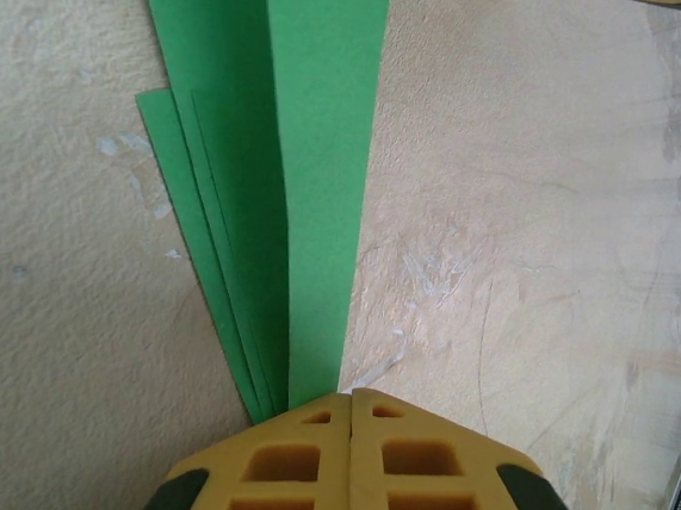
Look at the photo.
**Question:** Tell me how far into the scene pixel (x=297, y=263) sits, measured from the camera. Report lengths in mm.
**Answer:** 81 mm

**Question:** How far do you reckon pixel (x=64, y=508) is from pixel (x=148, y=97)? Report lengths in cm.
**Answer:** 6.0 cm

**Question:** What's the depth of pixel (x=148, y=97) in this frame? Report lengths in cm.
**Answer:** 7.0 cm

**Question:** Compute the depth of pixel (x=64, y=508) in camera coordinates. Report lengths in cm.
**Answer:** 6.5 cm

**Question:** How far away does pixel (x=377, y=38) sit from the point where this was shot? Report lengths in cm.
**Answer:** 8.6 cm

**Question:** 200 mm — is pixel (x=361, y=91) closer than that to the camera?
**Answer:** Yes

